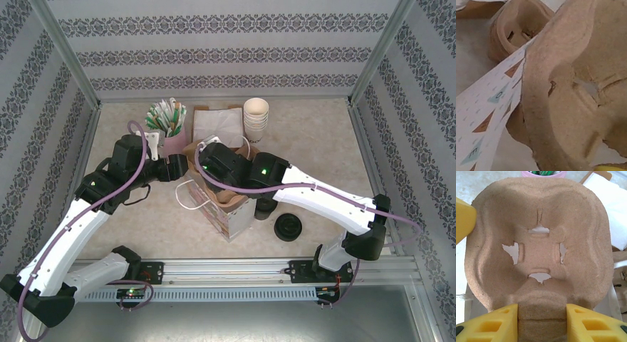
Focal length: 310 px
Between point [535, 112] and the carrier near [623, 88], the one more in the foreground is point [535, 112].
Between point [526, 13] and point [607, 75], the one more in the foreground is point [607, 75].
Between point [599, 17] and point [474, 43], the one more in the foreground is point [599, 17].
